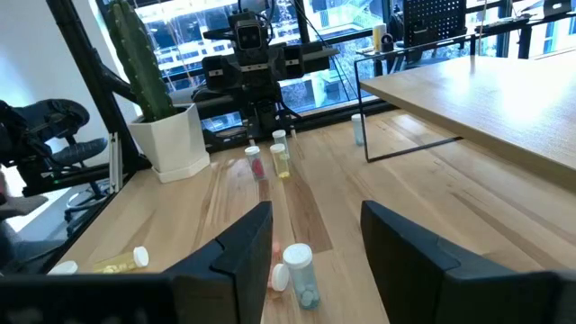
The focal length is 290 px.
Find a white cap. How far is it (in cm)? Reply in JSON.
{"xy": [297, 256], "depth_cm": 26.1}
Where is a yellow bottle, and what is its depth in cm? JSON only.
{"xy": [124, 262], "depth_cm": 39.6}
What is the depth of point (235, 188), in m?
0.54
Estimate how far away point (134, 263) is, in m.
0.39
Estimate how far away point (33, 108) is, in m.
0.73
